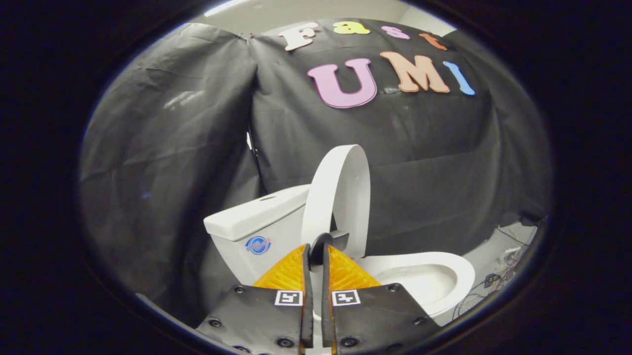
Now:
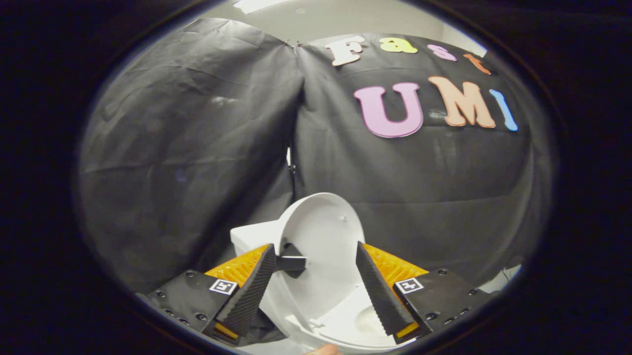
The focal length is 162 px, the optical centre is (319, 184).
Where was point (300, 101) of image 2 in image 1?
[254, 87]
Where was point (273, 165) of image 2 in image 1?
[235, 150]
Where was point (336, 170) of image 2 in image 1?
[298, 146]
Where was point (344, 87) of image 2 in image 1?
[298, 68]
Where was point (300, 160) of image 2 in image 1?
[261, 141]
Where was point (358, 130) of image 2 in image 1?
[315, 105]
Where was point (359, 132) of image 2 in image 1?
[316, 106]
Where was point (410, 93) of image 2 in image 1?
[362, 67]
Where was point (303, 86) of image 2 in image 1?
[256, 72]
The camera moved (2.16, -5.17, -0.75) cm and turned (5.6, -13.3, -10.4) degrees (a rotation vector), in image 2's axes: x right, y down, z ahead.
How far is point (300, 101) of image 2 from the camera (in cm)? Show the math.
Same point in image 1: (254, 87)
Lens distortion: too large to triangulate
Estimated depth ≈ 75.7 cm
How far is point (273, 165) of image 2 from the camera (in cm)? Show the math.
Same point in image 1: (235, 150)
Lens distortion: too large to triangulate
Estimated depth ≈ 66.0 cm
